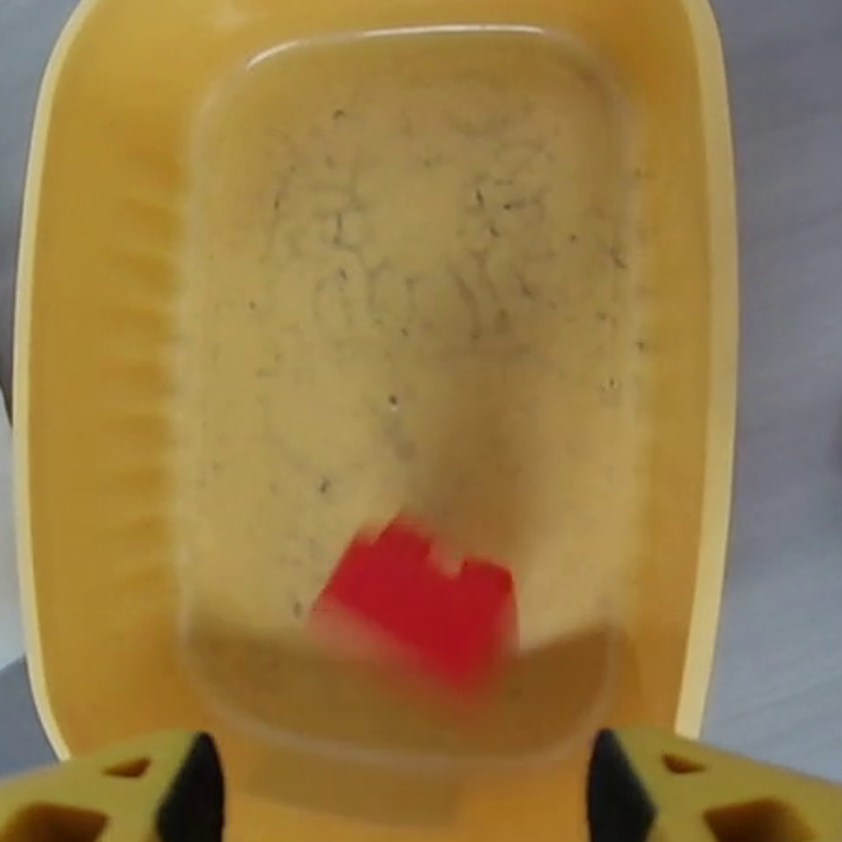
- How far left or right should I steer the arm to line up with the yellow tub located at (99, 366)? [m]
= 0.088 left
- How much farther forward along the approach axis is the yellow tub located at (99, 366) than the fingertips? [m] Digits only.
= 0.122
